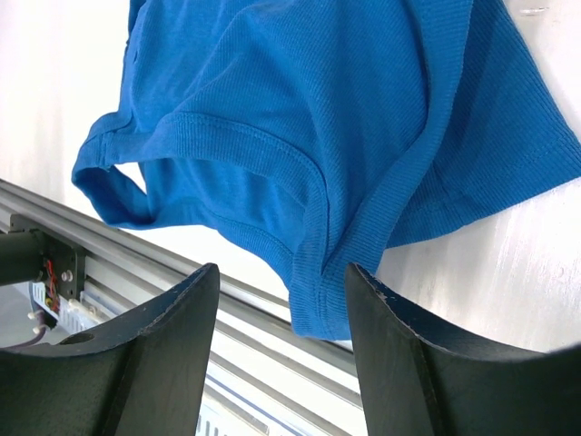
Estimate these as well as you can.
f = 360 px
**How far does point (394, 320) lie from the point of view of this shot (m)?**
about 0.088 metres

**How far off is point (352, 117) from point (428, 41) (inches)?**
about 1.8 inches

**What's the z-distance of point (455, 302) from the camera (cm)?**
about 18.2 centimetres

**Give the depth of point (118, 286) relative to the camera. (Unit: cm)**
about 37.0 centimetres

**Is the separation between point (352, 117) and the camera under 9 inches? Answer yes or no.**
yes

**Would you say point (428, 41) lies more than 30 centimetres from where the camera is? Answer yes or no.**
no

